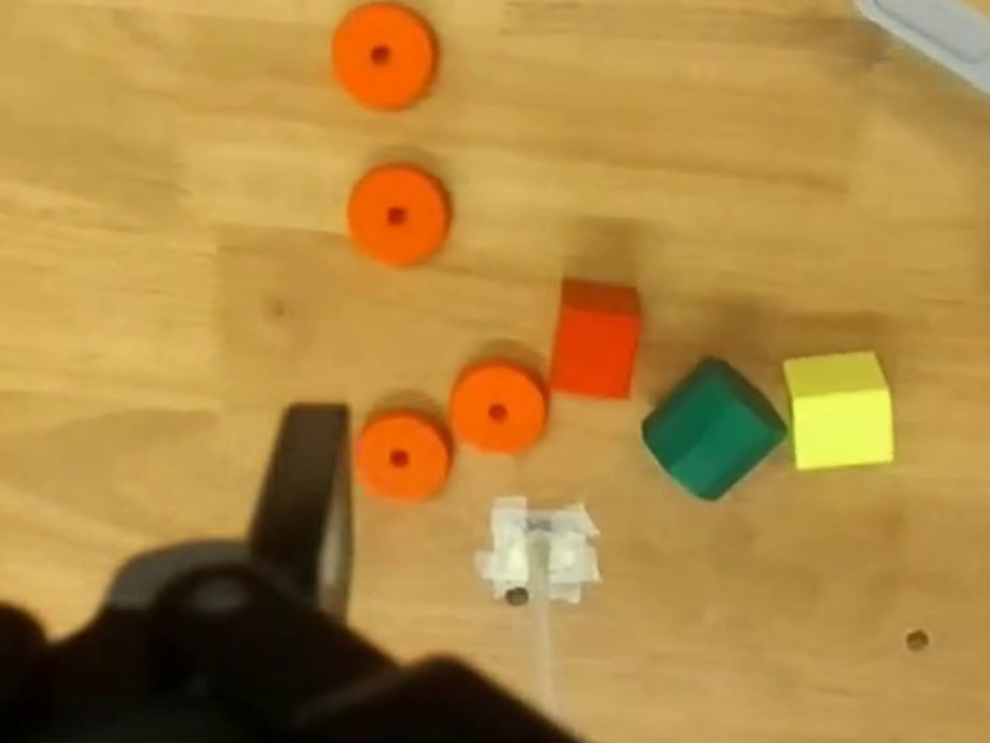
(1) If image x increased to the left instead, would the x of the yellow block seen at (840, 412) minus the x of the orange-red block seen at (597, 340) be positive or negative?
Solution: negative
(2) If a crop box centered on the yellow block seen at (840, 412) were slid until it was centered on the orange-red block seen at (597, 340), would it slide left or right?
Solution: left
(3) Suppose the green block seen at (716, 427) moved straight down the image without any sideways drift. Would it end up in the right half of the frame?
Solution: yes
